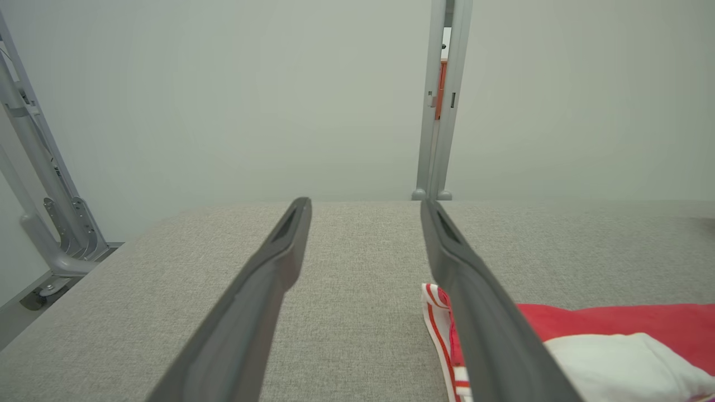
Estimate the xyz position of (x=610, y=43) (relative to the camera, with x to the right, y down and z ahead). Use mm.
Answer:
(566, -331, 586)

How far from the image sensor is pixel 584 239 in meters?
0.335

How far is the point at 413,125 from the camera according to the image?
68.5cm

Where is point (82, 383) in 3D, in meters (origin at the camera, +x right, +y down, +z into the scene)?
(-0.213, 0.150, 0.192)

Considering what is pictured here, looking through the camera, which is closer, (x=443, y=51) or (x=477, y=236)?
(x=477, y=236)

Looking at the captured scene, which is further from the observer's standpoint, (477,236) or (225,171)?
(225,171)

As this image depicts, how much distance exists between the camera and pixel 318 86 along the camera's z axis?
0.643 metres

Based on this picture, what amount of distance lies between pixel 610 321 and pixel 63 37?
3.496ft

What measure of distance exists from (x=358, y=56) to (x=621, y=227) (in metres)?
0.568

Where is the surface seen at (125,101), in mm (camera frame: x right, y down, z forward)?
(-577, -221, 650)

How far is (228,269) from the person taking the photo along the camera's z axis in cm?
29.9

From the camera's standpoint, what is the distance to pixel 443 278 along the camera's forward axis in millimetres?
83

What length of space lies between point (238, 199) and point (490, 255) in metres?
0.679

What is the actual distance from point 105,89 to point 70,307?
0.613m

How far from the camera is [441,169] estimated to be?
73.2 centimetres

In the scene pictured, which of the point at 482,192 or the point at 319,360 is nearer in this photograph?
the point at 319,360

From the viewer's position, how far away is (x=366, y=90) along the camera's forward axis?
64.8 centimetres

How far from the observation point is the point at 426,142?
0.705m

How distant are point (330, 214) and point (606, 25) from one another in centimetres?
72.7

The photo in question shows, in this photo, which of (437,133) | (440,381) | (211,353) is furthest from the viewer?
(437,133)

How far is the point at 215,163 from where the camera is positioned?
725mm

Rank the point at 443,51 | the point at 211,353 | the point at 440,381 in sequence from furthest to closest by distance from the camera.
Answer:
the point at 443,51 → the point at 440,381 → the point at 211,353

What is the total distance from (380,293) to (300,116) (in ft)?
1.725
